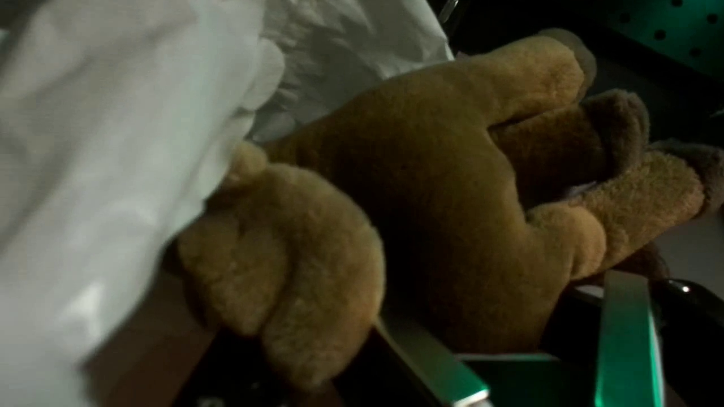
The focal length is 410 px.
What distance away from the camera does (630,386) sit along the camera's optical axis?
0.246 feet

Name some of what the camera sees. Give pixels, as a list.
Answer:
- toy (430, 186)

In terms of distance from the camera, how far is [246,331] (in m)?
0.09

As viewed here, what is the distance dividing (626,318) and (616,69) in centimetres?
24.1

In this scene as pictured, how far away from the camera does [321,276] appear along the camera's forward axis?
0.280ft

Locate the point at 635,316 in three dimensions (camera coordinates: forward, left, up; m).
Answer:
(0.103, -0.067, -0.027)

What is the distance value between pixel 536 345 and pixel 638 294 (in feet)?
0.12

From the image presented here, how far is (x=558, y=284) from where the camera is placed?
0.331ft

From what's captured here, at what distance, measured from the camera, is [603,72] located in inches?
11.13

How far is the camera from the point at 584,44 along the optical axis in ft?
0.93

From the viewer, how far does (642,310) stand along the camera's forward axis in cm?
10.5

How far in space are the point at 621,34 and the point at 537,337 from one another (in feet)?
0.88

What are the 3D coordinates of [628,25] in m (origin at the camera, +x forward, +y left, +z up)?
(0.282, -0.179, 0.122)

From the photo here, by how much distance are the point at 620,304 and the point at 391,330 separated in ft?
0.21

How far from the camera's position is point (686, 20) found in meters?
0.28
